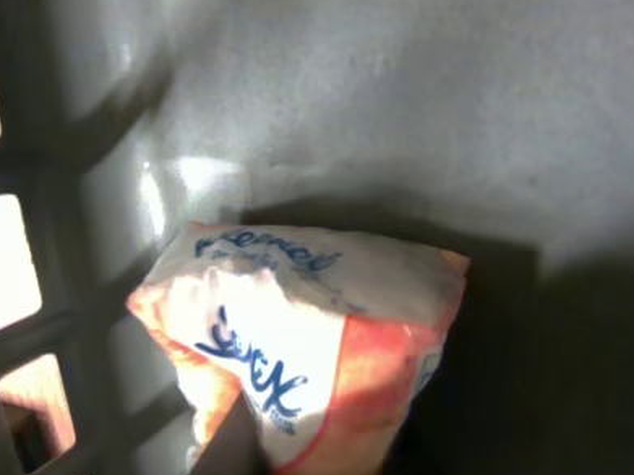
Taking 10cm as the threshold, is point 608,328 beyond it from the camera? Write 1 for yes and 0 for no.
0

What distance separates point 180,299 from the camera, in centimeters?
7.9cm

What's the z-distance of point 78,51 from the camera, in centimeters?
9.8cm

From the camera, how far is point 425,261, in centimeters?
7.7cm

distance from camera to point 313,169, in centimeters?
8.8cm

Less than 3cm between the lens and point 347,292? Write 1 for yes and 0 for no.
0

